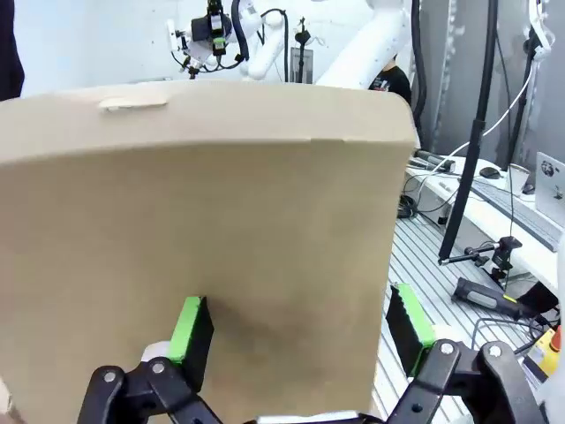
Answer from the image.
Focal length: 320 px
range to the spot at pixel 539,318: 0.51 metres
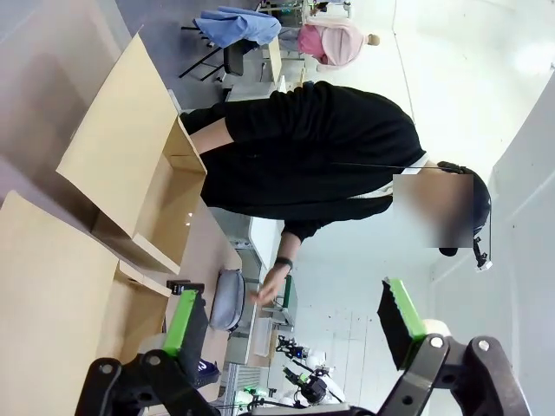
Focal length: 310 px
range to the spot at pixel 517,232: 2.13 metres
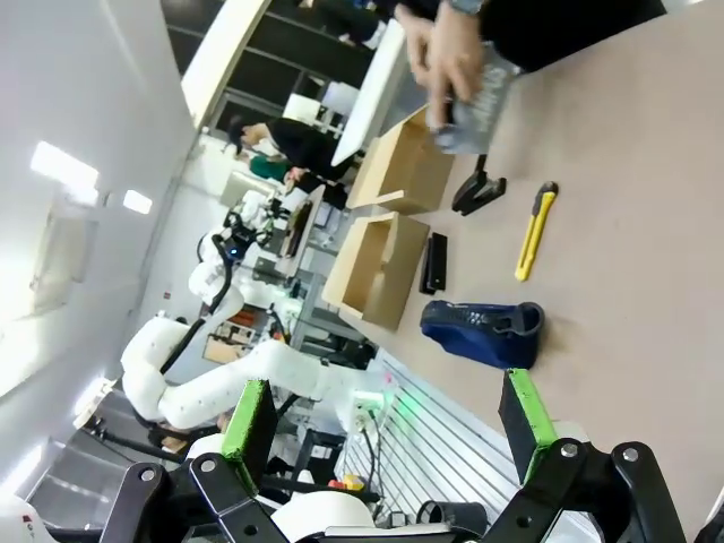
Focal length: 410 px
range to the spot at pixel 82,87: 1.98 metres
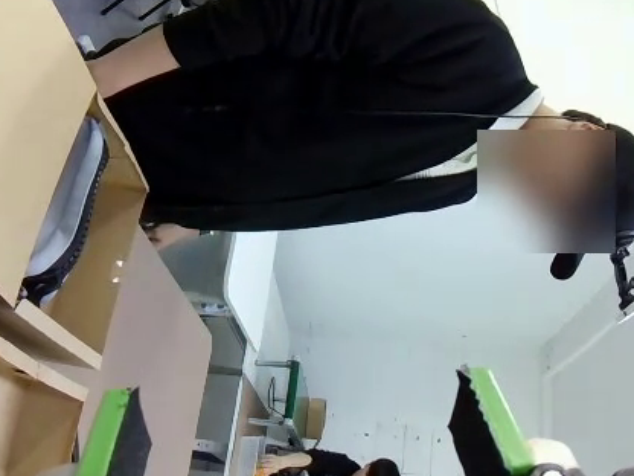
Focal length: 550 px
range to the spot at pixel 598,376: 3.08 metres
